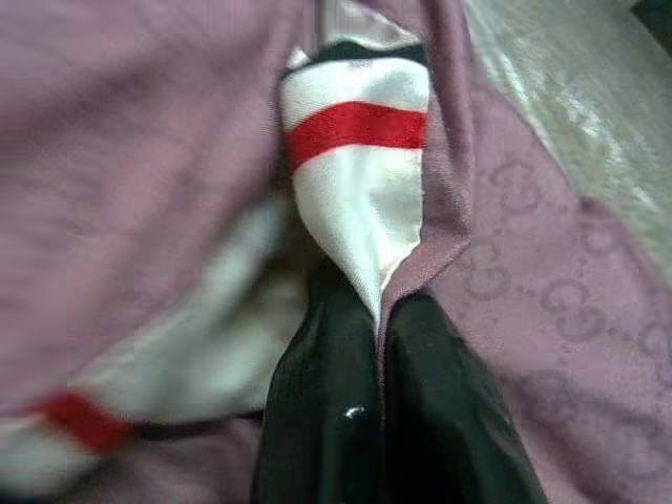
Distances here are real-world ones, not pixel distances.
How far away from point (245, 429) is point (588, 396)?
7.8 centimetres

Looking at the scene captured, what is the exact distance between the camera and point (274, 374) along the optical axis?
0.229ft

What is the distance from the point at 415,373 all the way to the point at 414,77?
5.6 cm

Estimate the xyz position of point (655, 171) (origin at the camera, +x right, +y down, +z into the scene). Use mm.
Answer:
(338, -85, 453)

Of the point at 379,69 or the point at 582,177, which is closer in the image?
the point at 379,69

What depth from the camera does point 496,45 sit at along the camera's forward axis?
42.9 cm

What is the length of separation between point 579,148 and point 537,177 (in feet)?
1.085

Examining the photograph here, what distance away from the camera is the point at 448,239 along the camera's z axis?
8.6 cm

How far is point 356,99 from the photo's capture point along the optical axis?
0.260 feet

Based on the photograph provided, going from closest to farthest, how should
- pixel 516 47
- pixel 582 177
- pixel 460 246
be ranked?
pixel 460 246 < pixel 582 177 < pixel 516 47

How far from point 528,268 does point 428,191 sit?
4.0cm

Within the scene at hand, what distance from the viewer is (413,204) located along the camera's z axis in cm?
8.6

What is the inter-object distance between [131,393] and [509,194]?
10.4cm

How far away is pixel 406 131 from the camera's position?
0.083m

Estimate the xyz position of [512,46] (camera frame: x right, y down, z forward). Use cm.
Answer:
(18.6, -22.0, 45.4)

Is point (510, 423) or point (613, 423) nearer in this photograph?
point (510, 423)

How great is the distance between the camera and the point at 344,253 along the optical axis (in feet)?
0.241

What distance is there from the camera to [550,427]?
0.098m

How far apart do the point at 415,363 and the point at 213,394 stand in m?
0.038

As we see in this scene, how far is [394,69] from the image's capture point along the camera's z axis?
81mm

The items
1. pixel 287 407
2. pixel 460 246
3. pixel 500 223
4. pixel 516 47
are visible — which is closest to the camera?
pixel 287 407

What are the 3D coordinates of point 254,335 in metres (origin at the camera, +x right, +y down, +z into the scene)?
(-0.016, 0.016, 0.082)

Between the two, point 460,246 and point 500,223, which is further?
point 500,223
